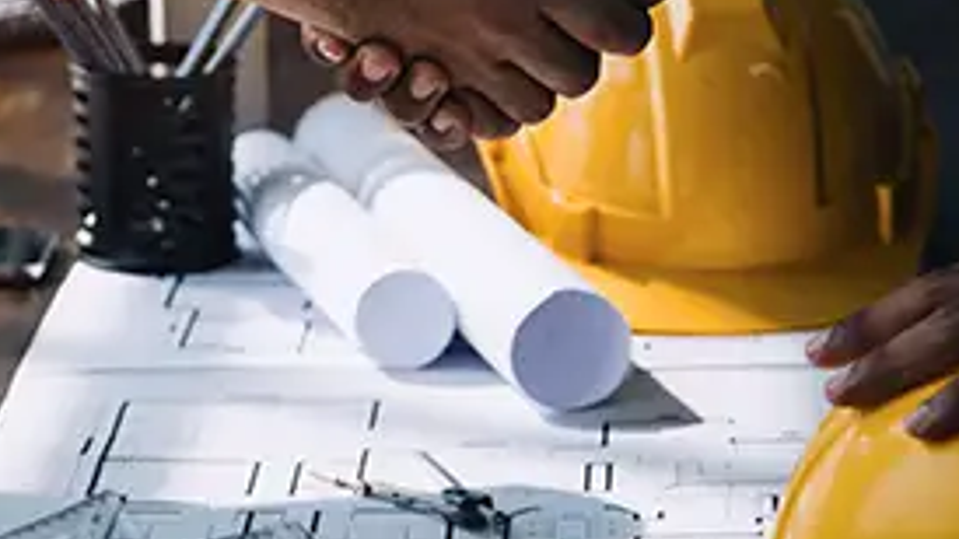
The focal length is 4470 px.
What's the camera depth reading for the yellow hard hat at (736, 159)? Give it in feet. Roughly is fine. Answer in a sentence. It's about 8 feet away.
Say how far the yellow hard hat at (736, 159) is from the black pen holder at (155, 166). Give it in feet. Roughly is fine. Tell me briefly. Estimated: 1 foot.
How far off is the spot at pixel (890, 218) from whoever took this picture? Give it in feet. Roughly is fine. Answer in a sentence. It's 8 feet away.
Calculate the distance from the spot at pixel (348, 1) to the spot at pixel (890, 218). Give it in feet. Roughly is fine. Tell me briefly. Roughly 1 foot.
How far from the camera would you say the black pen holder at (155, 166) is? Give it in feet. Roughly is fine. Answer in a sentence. That's 8 feet.
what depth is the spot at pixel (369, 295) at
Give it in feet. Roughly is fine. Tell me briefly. Estimated at 8 feet.
